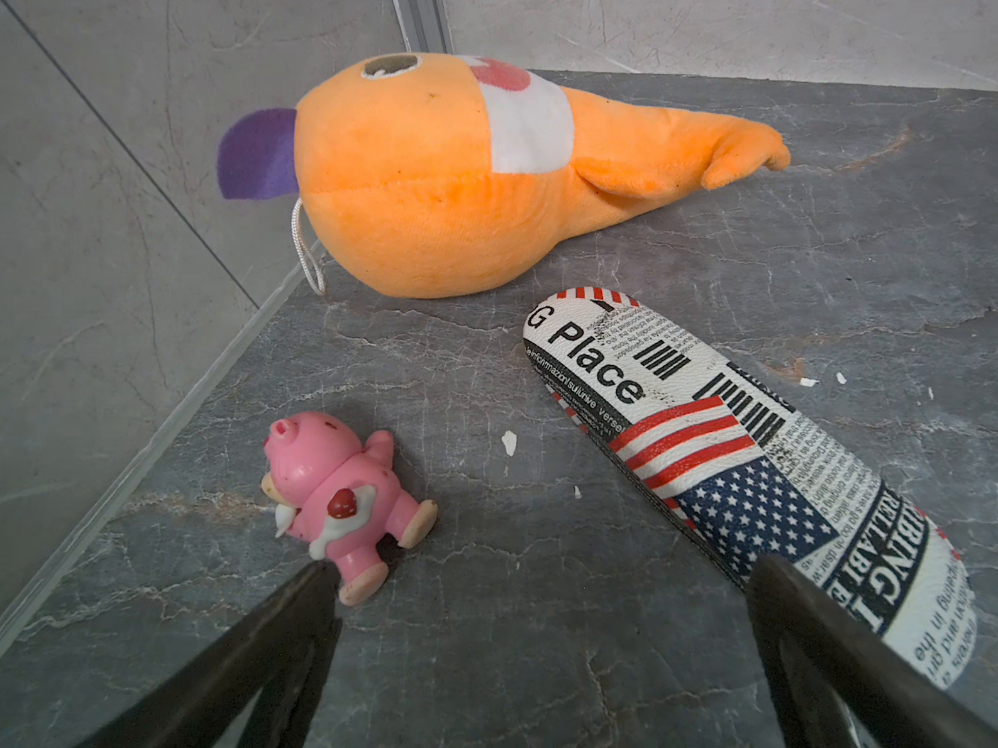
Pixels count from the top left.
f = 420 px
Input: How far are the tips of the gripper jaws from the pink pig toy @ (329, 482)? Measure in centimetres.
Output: 8.3cm
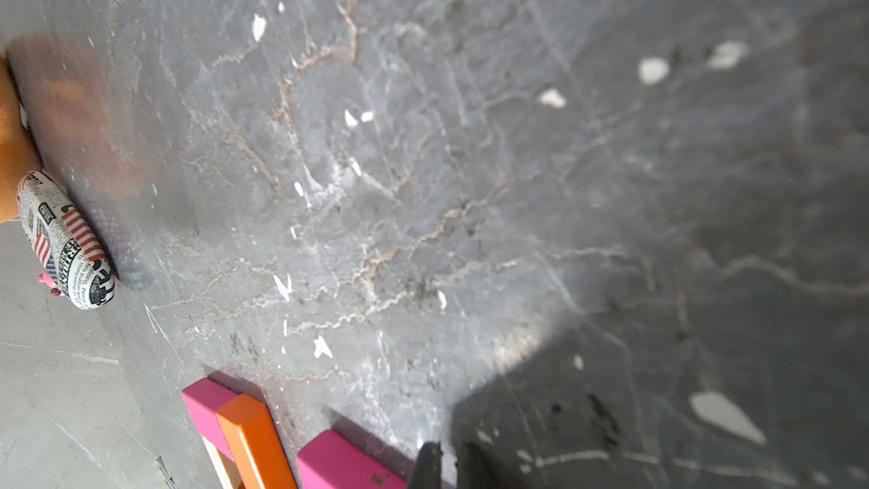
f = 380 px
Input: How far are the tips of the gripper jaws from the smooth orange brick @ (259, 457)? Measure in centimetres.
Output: 13.3cm
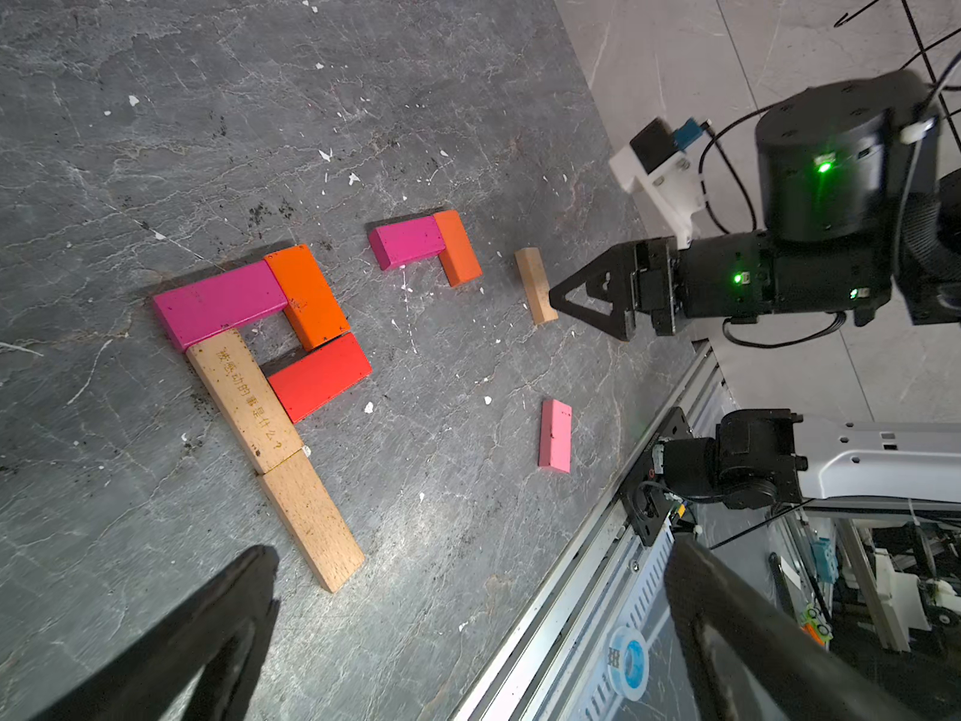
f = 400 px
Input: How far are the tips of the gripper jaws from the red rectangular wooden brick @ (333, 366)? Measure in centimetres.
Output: 18.2cm
